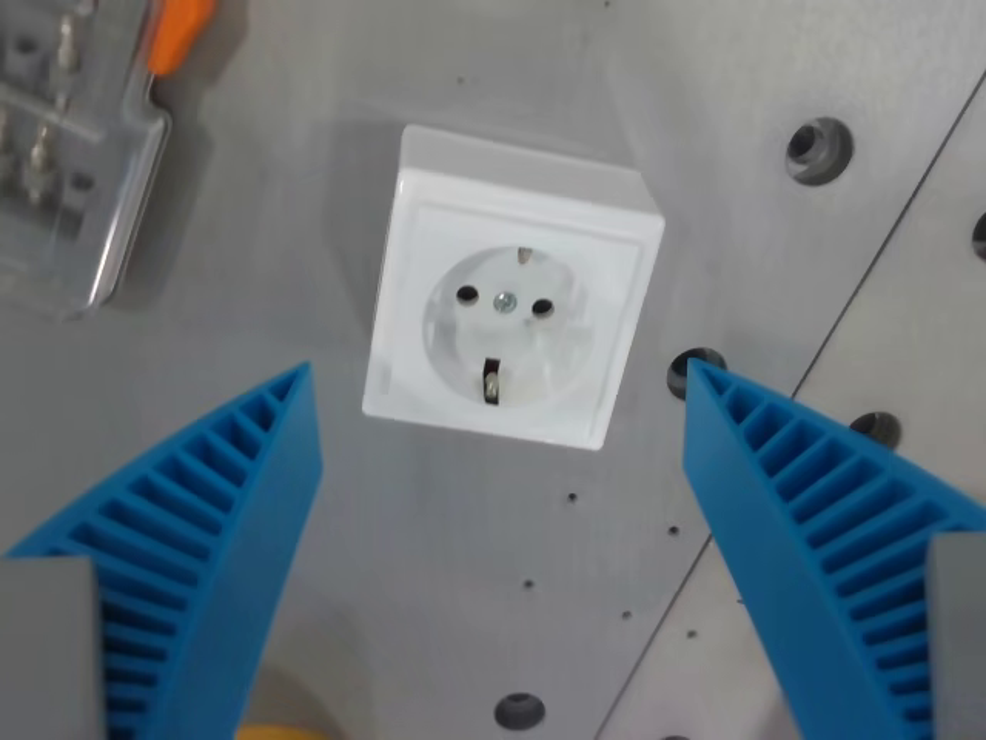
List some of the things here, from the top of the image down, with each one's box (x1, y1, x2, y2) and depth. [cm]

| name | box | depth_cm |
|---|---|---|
| clear plastic case | [0, 0, 169, 319] | 22.0 |
| white power socket | [364, 126, 664, 449] | 22.6 |

